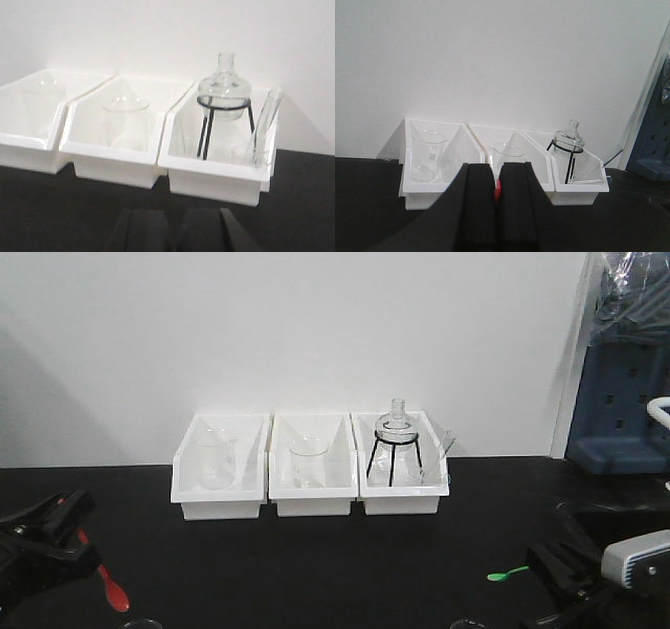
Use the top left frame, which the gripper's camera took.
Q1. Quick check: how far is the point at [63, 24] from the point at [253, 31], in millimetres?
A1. 363

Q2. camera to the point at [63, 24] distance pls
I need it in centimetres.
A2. 76.9

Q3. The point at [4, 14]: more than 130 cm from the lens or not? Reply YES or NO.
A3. NO

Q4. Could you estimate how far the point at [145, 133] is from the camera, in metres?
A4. 0.618

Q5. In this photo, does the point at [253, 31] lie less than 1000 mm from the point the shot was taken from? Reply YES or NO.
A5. YES

